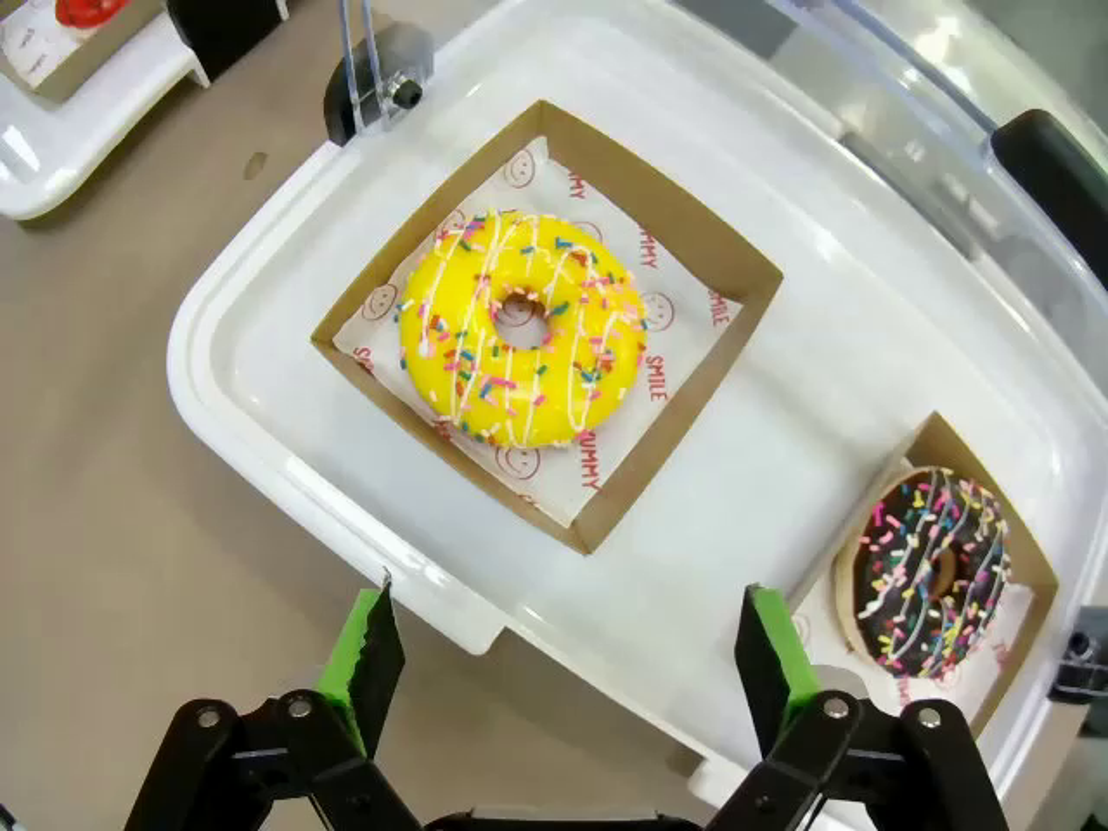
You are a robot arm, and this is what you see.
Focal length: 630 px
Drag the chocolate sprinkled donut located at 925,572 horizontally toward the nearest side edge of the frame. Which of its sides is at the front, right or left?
Right
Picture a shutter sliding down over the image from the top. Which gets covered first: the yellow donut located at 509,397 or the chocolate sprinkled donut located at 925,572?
The yellow donut
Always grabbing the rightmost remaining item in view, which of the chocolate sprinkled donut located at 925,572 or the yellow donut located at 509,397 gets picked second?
The yellow donut
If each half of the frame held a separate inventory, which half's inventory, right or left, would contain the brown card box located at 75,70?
Left
